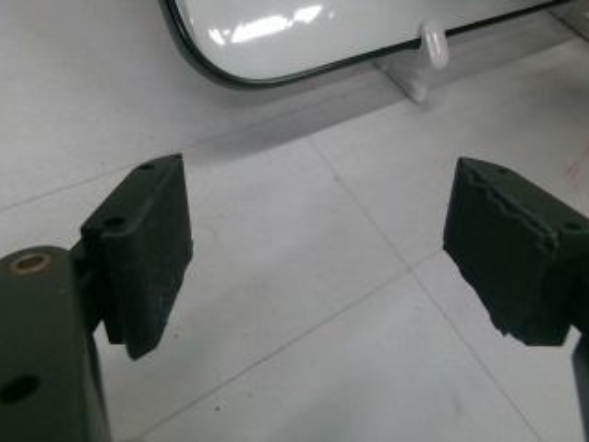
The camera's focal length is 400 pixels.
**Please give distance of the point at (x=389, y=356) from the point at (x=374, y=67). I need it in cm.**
roughly 15.7 centimetres

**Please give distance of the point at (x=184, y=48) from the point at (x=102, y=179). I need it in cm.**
roughly 6.0 centimetres

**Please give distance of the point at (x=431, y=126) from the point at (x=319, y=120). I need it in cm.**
roughly 6.0 centimetres

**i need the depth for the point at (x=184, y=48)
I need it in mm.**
roughly 143 millimetres

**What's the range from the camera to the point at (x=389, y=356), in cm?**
roughly 14.2 centimetres

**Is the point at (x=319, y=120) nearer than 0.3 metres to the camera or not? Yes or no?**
yes

